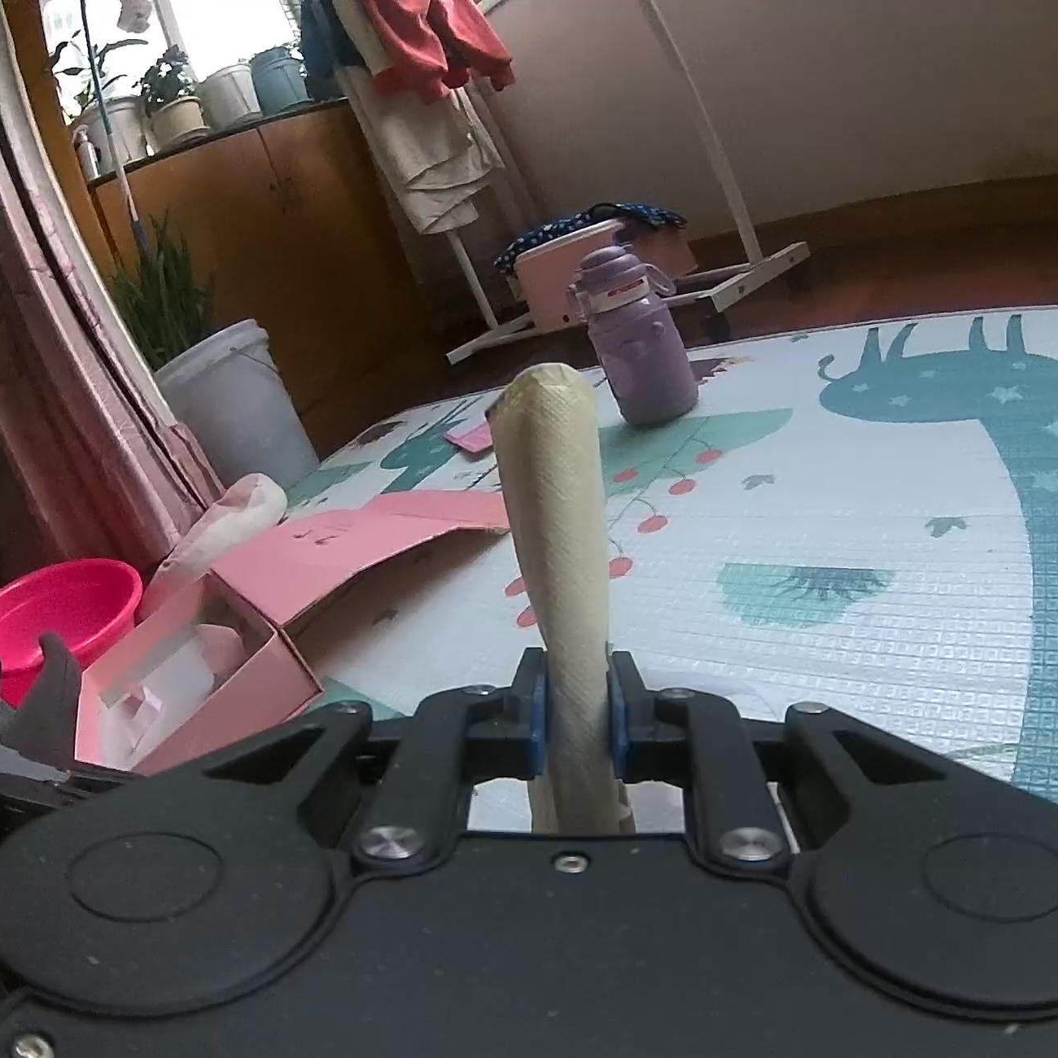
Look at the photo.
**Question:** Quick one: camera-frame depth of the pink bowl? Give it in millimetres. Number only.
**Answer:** 717

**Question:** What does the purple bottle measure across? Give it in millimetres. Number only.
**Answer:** 84

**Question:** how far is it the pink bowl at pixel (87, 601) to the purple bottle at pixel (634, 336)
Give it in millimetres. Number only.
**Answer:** 879

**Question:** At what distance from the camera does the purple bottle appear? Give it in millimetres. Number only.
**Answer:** 578

